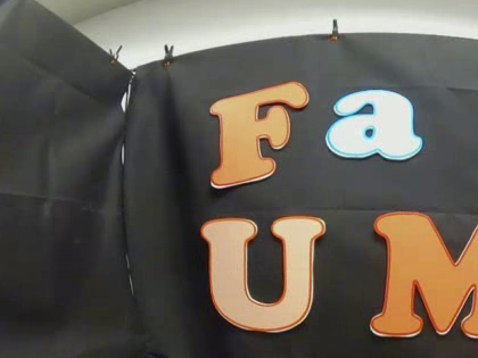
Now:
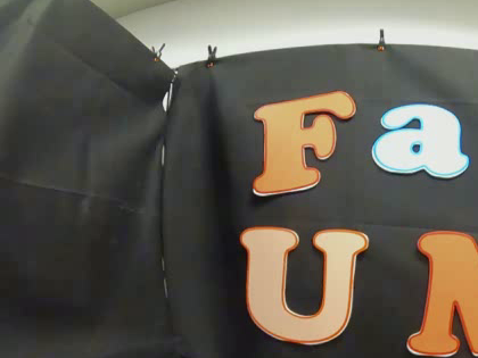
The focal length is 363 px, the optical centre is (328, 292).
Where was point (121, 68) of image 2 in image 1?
[79, 73]
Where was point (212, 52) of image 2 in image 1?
[168, 51]
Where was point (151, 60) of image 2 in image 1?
[109, 63]
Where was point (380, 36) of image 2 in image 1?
[333, 27]
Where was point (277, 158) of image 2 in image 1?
[233, 150]
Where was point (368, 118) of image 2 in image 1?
[321, 106]
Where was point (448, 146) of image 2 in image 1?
[402, 128]
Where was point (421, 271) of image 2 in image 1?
[380, 252]
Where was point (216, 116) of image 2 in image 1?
[174, 113]
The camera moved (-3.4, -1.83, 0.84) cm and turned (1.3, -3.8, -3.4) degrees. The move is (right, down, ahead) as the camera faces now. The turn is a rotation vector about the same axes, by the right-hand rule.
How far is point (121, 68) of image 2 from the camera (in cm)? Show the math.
Match in image 1: (79, 73)
Lens distortion: too large to triangulate
Depth by eye: about 64.6 cm
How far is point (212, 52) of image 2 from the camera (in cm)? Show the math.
Match in image 1: (168, 51)
Lens distortion: too large to triangulate
Depth by eye: about 87.2 cm
